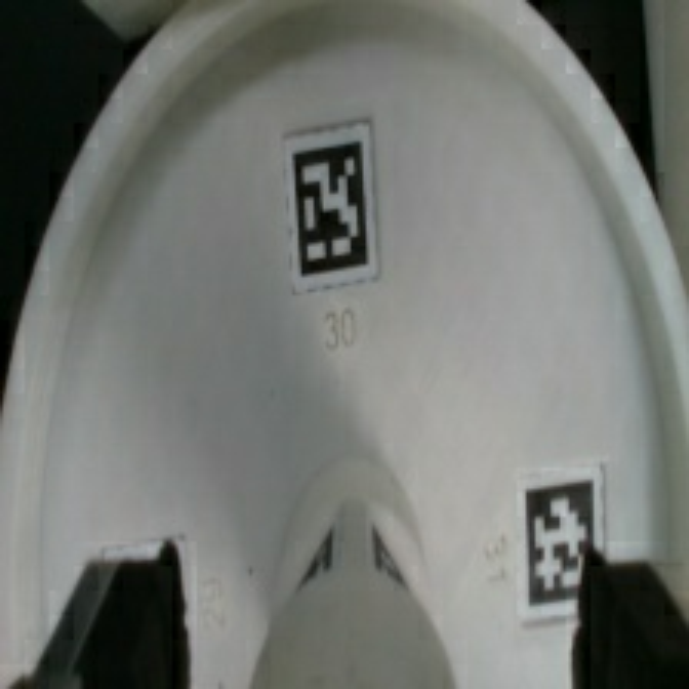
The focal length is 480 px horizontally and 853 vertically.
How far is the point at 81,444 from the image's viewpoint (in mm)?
145

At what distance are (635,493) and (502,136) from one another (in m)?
0.073

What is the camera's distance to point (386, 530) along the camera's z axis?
121mm

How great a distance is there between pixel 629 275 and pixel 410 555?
7.8 cm

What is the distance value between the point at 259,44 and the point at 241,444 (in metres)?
0.066

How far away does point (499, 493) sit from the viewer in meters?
0.147

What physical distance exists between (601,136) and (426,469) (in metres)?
0.070

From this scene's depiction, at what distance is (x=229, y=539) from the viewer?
0.148 m

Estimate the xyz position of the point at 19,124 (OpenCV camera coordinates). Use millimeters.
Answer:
(-98, -36, 145)

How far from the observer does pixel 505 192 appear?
0.142 m

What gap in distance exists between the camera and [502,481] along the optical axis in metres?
0.147

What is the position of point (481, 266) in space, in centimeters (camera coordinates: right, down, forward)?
(3.9, -1.2, 14.3)

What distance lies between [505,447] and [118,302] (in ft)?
0.385

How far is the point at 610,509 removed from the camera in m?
0.147

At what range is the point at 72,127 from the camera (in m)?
0.145

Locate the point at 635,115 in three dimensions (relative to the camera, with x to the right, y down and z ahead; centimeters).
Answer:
(8.4, -3.7, 14.3)

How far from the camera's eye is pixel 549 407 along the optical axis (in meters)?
0.145

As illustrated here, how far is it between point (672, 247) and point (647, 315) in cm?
1.3
